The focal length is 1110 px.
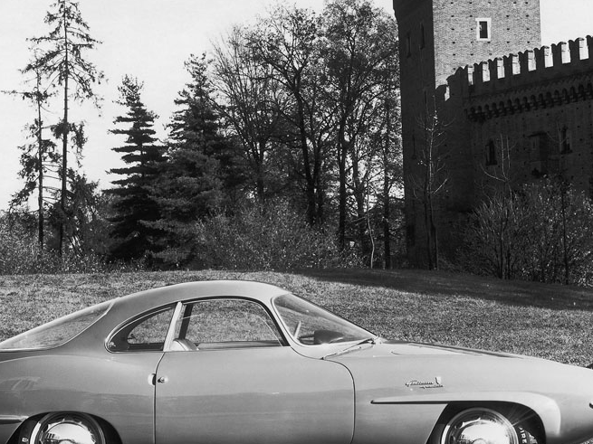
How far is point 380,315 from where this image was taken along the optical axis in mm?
23340

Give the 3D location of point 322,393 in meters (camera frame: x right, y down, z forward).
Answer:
(0.15, 1.01, 6.52)

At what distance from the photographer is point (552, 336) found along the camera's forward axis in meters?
21.0

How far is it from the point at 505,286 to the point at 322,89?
1520 inches

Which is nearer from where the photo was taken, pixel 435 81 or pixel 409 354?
pixel 409 354

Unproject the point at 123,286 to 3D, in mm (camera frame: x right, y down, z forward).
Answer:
(-3844, 1429, 24653)

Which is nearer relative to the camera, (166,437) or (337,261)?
(166,437)

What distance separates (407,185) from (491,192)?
20.3ft

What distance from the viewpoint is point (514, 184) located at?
212 ft

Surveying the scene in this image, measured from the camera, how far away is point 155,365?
6.63m

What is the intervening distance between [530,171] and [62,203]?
30181 millimetres

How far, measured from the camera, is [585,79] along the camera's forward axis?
61.8m

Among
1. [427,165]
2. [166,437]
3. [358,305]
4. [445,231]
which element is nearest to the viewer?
[166,437]

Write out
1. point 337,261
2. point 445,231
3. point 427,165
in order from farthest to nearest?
1. point 445,231
2. point 427,165
3. point 337,261

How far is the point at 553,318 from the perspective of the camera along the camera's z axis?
2374 centimetres

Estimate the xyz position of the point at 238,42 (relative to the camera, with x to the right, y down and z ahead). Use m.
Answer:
(-3.53, -10.91, 67.84)

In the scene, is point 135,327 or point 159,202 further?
point 159,202

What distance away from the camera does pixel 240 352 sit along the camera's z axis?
263 inches

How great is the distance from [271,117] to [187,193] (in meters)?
10.5

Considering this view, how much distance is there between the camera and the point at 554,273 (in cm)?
3967

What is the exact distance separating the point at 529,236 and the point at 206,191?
22.3m

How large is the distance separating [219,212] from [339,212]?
14.3 meters

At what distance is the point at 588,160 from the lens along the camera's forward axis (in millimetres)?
62279
